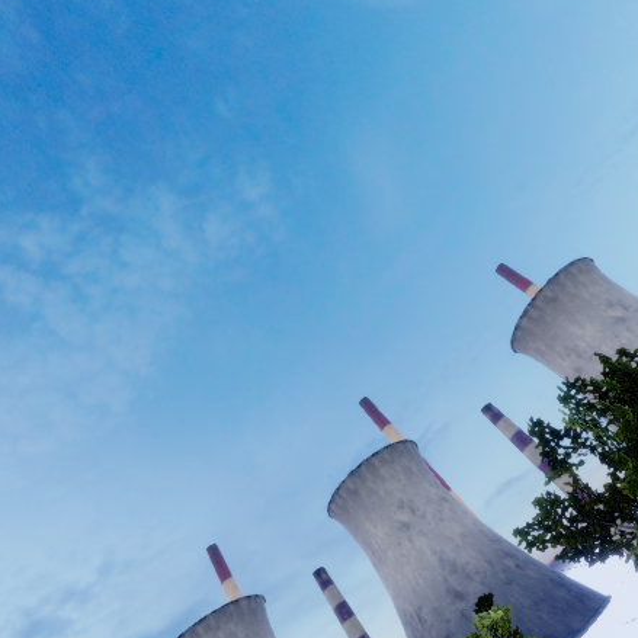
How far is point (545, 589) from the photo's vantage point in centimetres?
7008

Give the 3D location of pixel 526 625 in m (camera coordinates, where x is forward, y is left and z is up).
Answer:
(64.94, -31.65, -46.62)

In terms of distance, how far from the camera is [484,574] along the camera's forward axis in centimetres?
7339

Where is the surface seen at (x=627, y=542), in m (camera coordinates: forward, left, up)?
(13.67, -9.86, -7.20)

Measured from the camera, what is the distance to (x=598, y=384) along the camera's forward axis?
1494 centimetres

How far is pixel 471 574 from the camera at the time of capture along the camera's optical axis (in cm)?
7395

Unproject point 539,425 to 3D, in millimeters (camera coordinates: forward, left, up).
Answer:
(16717, -8408, -4105)

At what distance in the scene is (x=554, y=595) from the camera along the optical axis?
2714 inches

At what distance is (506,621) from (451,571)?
70.3 m

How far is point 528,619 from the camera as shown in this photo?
2579 inches

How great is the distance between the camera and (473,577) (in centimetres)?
7349

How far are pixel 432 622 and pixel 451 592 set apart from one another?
5.91 m

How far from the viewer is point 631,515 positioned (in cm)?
1433

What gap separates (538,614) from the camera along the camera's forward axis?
217 ft
